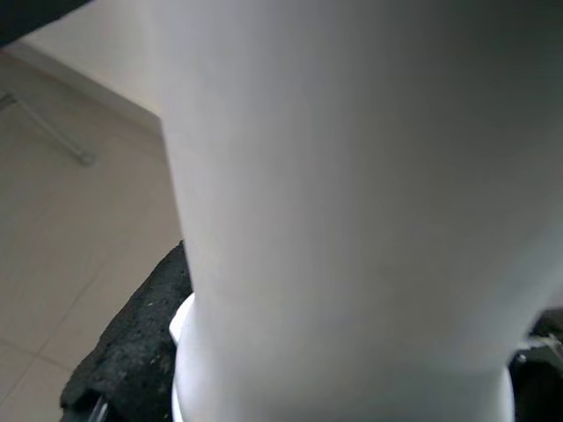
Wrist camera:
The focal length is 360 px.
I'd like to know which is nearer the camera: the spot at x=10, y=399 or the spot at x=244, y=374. The spot at x=244, y=374
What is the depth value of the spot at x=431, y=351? 0.057 meters
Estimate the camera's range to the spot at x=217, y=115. 0.045 meters
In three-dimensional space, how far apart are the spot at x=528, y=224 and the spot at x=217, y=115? 0.043 meters
